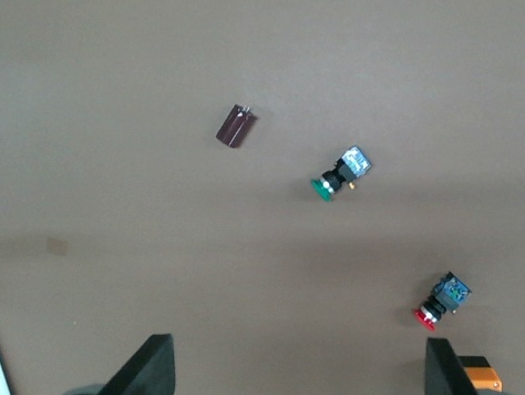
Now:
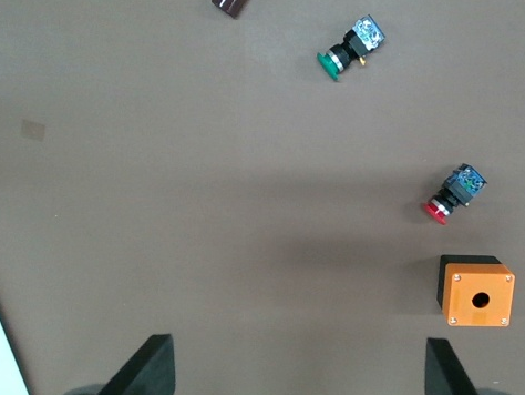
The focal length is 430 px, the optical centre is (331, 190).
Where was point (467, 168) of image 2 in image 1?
[453, 278]
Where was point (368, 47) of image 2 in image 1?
[356, 174]
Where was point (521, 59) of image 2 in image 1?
[497, 178]
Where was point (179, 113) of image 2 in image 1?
[188, 230]
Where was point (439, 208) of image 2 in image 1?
[427, 315]
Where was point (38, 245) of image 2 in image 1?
[57, 349]
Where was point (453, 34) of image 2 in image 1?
[434, 158]
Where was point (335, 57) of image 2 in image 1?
[326, 183]
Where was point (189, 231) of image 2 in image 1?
[197, 335]
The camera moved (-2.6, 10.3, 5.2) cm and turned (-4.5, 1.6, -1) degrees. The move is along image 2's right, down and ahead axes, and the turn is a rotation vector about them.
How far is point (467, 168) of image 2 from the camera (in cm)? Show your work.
In image 1: (453, 278)
Lens distortion: small
Corrected for the turn = (453, 278) rotated by (4.5, -1.6, 1) degrees = (437, 245)
Parallax in y = 245 − 168 = 77 px
Pixels from centre = 245 − 190 = 55 px
Depth = (focal length × move down − pixels from centre × move ahead) ÷ parallax = (430 × 10.3 − 55 × 5.2) ÷ 77 = (4429 − 286) ÷ 77 = 4143 ÷ 77 = 53.8 cm
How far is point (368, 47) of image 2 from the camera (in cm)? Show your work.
In image 1: (356, 174)
Lens distortion: small
Corrected for the turn = (356, 174) rotated by (4.5, -1.6, 1) degrees = (345, 140)
Parallax in y = 140 − 47 = 93 px
Pixels from centre = 140 − 190 = -50 px
Depth = (focal length × move down − pixels from centre × move ahead) ÷ parallax = (430 × 10.3 − (-50) × 5.2) ÷ 93 = (4429 − (-260)) ÷ 93 = 4689 ÷ 93 = 50.4 cm
